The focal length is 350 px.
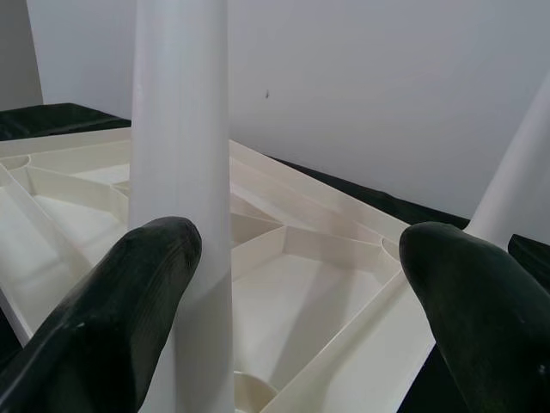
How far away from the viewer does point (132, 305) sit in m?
0.060

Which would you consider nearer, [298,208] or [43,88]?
[298,208]

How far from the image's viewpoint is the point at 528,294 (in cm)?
6.2

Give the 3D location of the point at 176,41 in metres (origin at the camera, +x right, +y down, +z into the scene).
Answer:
(-0.033, -0.054, 0.118)

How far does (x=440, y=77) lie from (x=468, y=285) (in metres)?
0.503

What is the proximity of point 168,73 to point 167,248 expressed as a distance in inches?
2.67

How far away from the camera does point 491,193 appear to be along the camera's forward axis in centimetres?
32.9

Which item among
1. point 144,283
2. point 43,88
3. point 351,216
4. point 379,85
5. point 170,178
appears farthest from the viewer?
point 43,88

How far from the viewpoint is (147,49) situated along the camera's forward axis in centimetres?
12.1

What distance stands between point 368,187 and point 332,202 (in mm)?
180

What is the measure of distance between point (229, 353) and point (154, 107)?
0.083 meters

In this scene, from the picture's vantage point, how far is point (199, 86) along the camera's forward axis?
0.384 feet

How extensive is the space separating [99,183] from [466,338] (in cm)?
38.9

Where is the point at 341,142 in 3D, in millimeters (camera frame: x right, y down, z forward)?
(116, -96, 578)

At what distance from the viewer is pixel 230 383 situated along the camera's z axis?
108 mm

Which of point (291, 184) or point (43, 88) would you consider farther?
point (43, 88)

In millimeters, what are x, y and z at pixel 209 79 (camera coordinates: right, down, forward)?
(-21, -41, 119)

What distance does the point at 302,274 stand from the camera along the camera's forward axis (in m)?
0.327

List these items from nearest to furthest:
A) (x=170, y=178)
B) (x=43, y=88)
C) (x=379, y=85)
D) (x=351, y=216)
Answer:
(x=170, y=178) → (x=351, y=216) → (x=379, y=85) → (x=43, y=88)

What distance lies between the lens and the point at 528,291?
6.3 centimetres

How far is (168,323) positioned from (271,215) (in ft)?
1.138

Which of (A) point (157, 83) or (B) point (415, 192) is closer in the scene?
(A) point (157, 83)

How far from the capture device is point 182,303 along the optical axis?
0.100 meters
